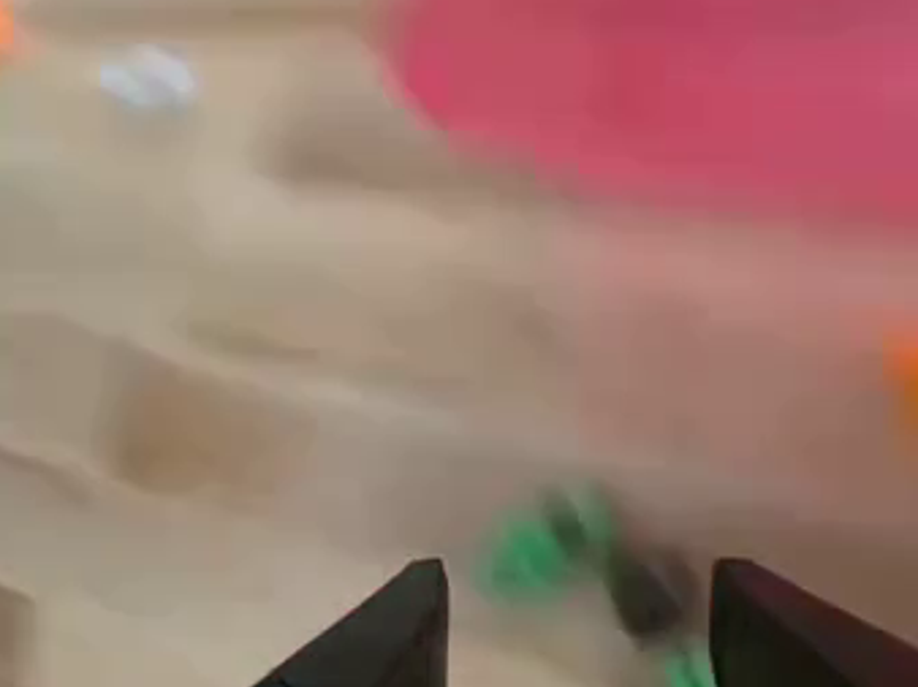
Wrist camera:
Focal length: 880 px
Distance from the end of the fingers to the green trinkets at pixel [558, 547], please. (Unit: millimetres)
93 millimetres.
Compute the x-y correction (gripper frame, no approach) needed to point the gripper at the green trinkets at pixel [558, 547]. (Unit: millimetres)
1 millimetre to the right; 37 millimetres down.
